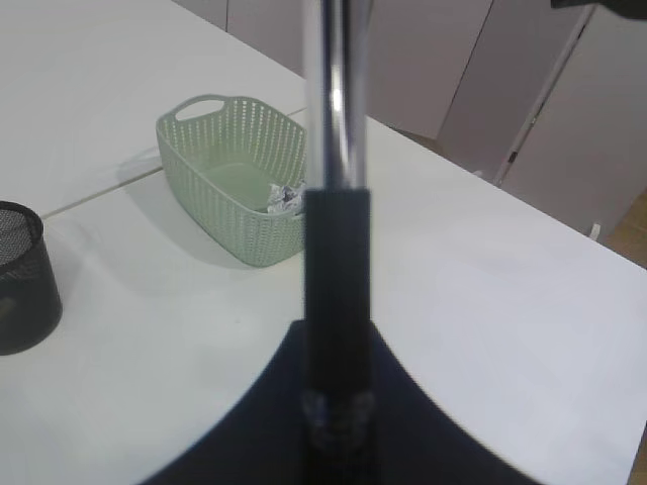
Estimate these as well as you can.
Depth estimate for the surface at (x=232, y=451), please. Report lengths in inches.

2.7 in

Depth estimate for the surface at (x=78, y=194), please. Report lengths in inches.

22.6 in

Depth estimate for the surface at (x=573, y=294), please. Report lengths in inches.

23.5 in

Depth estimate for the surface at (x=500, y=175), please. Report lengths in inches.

72.9 in

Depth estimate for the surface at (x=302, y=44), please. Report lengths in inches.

62.2 in

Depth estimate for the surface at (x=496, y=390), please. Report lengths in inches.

18.9 in

